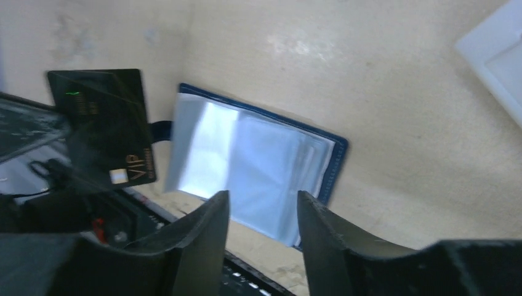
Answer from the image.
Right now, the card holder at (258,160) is 2.8 in from the gripper tips.
